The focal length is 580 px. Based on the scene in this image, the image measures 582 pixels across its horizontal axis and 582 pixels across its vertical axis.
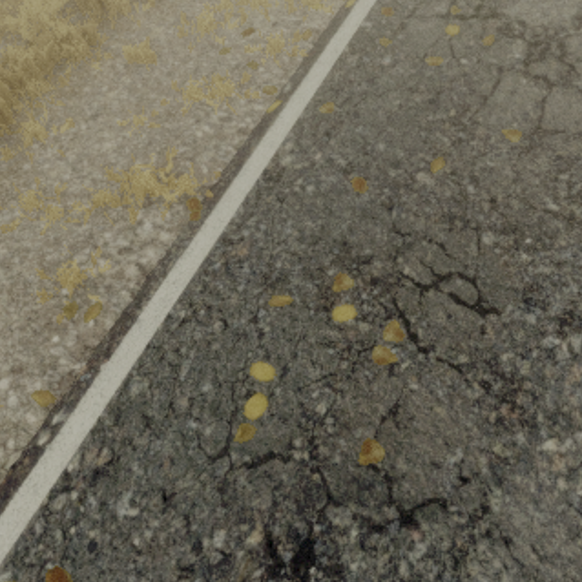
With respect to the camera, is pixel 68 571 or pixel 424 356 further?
pixel 424 356

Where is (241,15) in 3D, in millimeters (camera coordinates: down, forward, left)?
(-2751, 5444, 496)

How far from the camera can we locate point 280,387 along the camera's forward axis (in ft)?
11.6

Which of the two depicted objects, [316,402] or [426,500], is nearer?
[426,500]

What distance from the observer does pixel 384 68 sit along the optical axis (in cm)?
489

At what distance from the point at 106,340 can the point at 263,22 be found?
3581 millimetres

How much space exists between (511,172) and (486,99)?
0.78 meters

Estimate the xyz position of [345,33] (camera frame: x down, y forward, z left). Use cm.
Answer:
(-240, 517, -50)

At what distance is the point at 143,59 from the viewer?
511 cm

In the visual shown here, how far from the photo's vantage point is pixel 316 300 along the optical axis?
3.80 metres

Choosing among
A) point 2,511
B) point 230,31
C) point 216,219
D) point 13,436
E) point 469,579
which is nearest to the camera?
point 469,579

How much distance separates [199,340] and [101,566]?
1280 millimetres

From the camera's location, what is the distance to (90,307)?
3933 millimetres

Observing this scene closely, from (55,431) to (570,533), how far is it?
2748 millimetres

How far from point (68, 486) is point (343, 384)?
163 cm

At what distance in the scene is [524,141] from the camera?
438cm

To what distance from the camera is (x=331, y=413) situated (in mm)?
3441

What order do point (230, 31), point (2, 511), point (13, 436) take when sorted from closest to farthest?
point (2, 511)
point (13, 436)
point (230, 31)

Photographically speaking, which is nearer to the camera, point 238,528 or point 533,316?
point 238,528

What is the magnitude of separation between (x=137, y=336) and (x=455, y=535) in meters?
2.07

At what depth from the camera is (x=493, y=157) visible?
4.32 metres

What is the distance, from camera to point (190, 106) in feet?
16.1

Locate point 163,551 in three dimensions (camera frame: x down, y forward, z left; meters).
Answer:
(1.28, 3.13, 0.66)
